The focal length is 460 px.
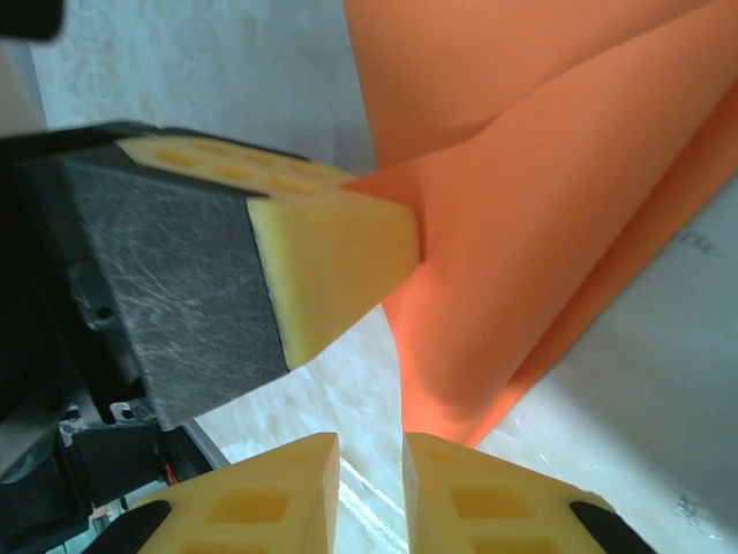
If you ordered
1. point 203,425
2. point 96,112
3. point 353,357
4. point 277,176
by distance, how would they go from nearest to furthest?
point 277,176 < point 353,357 < point 203,425 < point 96,112

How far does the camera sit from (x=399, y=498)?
0.510 ft

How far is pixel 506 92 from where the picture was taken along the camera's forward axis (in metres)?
0.095

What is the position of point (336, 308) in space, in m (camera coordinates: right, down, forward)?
(-0.007, 0.005, 0.090)

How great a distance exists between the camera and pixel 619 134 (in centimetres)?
7.9

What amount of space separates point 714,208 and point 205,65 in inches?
7.42

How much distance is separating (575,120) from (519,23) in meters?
0.024

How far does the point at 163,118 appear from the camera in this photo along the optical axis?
238 mm

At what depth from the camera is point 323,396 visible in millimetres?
179

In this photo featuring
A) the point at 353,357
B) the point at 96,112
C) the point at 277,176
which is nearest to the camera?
the point at 277,176

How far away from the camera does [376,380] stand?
15.1cm

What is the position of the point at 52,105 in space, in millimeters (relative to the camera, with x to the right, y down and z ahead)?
(-314, -174, 444)

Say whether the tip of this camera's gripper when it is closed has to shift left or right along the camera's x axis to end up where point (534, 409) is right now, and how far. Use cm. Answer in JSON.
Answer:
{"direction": "right", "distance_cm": 3.9}

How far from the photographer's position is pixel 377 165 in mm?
128

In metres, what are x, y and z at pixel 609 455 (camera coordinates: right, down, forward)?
(0.051, 0.037, 0.095)

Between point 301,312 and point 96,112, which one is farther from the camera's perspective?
point 96,112

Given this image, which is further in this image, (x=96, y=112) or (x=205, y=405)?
(x=96, y=112)

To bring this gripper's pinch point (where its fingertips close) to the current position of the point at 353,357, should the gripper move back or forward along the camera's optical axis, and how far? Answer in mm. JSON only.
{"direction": "forward", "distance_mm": 64}

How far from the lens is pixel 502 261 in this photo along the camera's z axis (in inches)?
3.85

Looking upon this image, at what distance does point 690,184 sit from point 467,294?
0.048 metres

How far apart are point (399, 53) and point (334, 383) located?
0.370ft

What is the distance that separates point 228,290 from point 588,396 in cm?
7.7

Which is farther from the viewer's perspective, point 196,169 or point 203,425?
point 203,425

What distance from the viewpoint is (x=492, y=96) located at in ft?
0.319

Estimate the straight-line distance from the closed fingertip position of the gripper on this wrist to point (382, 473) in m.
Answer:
0.074

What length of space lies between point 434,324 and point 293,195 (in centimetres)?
5.2

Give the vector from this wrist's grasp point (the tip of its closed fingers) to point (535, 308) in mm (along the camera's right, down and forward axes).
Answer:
(35, -30, 4)
